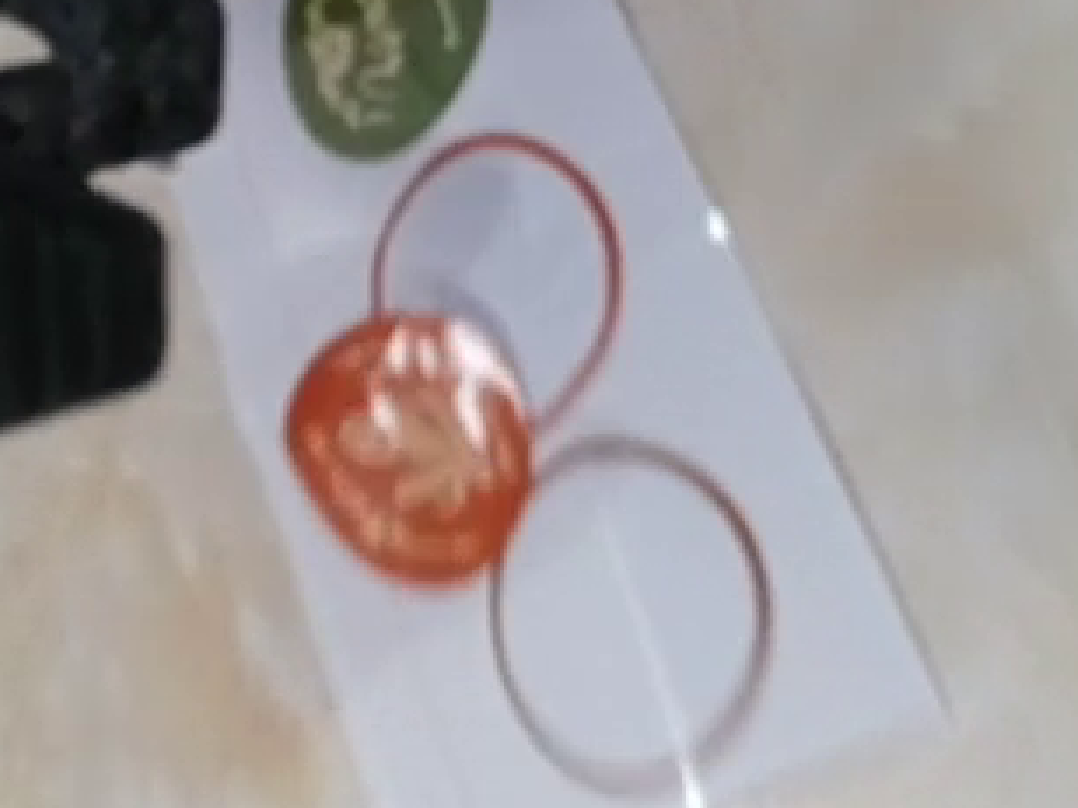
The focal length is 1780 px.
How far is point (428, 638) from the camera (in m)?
0.184
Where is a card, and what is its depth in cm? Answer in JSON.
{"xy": [565, 522], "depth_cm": 17.5}
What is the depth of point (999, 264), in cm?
15.0
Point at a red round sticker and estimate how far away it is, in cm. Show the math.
Location: (411, 445)
Endpoints: (324, 350), (505, 531)
Apparent size = sqrt((505 - 324)^2 + (531 - 350)^2) = 256 px
Actual size: about 2.8 cm
Distance = focal length * actual size / apparent size = 1780 * 2.8 / 256 = 19.5 cm
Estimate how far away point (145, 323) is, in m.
0.122
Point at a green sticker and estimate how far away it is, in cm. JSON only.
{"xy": [383, 15], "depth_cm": 20.0}
